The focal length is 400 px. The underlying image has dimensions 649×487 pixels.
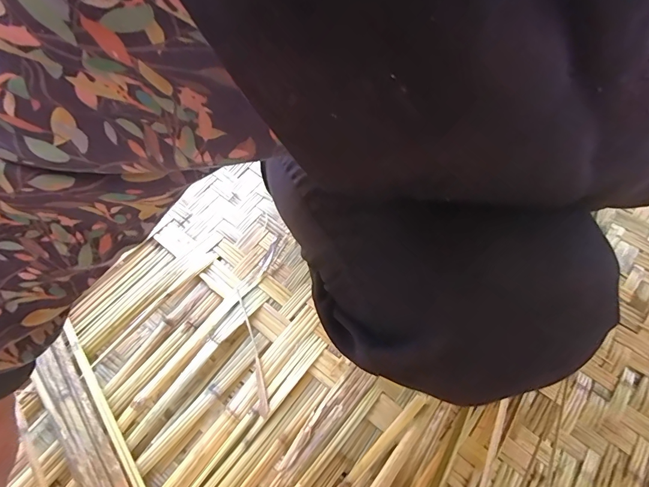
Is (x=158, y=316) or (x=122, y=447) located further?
(x=158, y=316)

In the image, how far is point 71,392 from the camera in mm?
457

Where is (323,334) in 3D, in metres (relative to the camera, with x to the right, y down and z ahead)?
(-0.002, 0.120, 0.519)

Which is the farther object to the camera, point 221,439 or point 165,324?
point 165,324

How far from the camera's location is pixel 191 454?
17.65 inches

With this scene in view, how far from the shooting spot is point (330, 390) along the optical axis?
1.586 ft

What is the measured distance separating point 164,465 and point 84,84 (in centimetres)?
42.8

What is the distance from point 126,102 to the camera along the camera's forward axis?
0.626 feet

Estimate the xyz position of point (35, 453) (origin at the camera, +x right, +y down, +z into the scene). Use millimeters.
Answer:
(-323, 234, 443)

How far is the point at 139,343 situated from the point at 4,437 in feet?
0.58

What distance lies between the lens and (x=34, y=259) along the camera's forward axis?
271 mm

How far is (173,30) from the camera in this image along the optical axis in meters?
0.15

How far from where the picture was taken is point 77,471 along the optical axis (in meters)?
0.42

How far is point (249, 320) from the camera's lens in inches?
20.34

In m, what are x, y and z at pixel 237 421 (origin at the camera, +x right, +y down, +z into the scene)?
(-0.101, 0.207, 0.463)

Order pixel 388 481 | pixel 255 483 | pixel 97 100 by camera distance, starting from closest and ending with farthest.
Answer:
pixel 97 100 → pixel 388 481 → pixel 255 483

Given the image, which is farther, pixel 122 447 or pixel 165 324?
pixel 165 324

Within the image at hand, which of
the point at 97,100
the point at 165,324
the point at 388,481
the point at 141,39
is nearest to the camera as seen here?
the point at 141,39

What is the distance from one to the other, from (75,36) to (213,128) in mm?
64

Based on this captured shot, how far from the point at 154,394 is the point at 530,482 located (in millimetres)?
435

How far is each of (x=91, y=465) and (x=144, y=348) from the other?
131mm

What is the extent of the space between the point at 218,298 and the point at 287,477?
0.758 feet

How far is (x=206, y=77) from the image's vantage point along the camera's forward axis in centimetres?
17.5
